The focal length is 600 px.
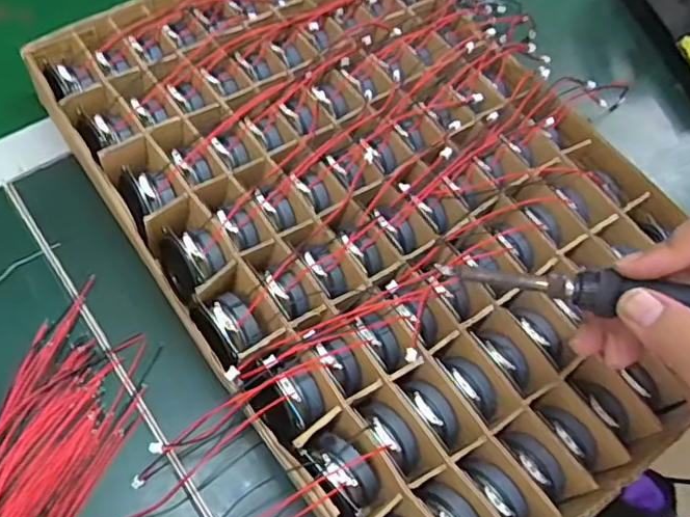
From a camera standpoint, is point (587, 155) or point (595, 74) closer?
point (587, 155)

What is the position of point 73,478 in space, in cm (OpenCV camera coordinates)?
(-16.0, 12.9, 33.7)

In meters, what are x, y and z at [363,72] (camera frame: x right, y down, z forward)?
(0.012, -0.143, 0.467)

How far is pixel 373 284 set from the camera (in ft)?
1.22

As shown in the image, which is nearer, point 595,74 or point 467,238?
point 467,238

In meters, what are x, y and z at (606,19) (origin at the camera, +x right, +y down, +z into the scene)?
(0.253, -0.235, 0.628)

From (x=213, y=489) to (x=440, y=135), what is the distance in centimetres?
28.5

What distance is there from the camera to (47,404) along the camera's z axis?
0.35 meters

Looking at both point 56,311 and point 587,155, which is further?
point 587,155

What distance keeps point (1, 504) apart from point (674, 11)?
702mm

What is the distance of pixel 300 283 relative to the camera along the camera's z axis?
1.238 ft

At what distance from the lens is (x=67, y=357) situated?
1.215 ft

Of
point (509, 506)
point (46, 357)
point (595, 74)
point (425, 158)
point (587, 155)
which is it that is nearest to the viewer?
point (509, 506)

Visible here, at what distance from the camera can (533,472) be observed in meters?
0.34

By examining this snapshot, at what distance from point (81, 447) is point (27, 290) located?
12.1cm

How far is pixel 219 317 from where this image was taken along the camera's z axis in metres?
0.35

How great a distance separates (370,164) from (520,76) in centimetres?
15.3

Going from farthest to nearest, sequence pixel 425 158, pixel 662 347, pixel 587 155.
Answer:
pixel 587 155, pixel 425 158, pixel 662 347

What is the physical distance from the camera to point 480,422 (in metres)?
0.34

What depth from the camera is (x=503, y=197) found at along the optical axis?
423mm

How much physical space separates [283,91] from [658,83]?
1.207 ft

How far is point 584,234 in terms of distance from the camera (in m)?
0.42

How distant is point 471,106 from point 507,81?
4.6cm
